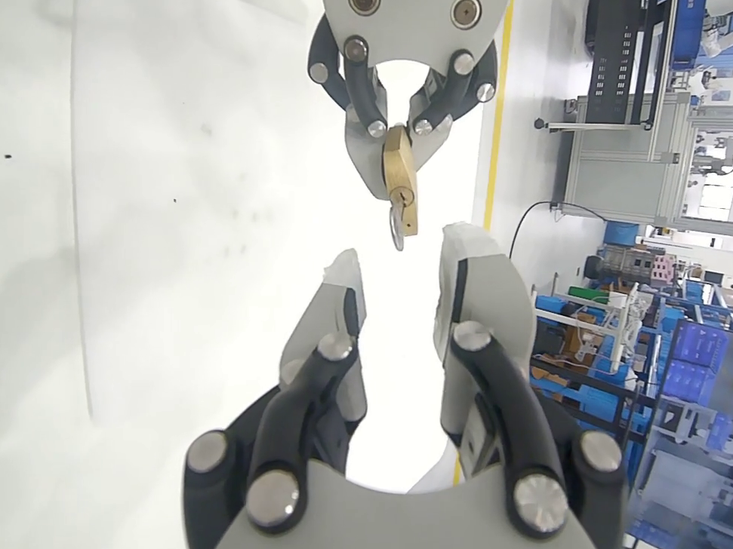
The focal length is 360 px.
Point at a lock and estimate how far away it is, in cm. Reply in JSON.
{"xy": [401, 173], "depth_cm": 15.7}
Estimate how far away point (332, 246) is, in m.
0.36
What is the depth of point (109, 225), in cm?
21.3
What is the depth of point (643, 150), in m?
2.77
